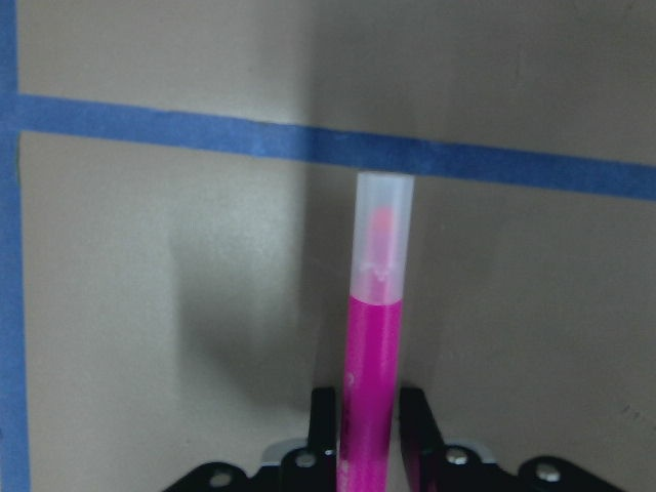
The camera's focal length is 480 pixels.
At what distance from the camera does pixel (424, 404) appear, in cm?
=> The depth is 14.5 centimetres.
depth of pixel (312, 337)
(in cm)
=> Approximately 15.3 centimetres.
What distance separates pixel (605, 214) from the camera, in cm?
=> Estimated at 14.4 centimetres.
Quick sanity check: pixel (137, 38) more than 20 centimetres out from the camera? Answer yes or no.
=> No.
